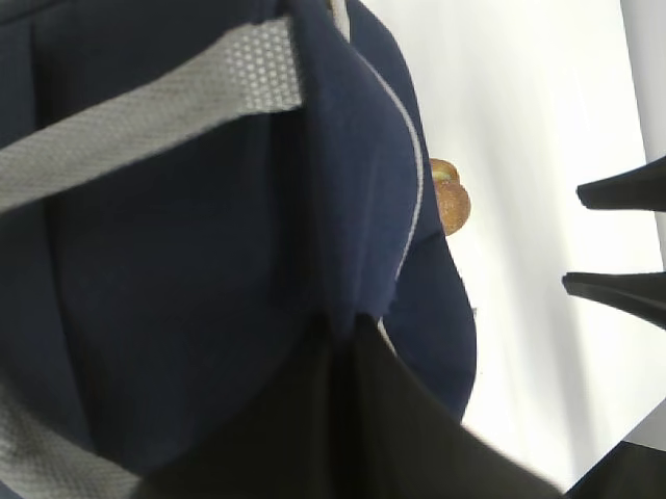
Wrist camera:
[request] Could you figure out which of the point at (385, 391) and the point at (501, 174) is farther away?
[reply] point at (501, 174)
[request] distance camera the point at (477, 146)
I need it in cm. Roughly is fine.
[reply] 46
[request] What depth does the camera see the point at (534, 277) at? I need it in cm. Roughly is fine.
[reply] 49
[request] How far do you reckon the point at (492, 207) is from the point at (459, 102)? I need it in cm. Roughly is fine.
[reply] 10
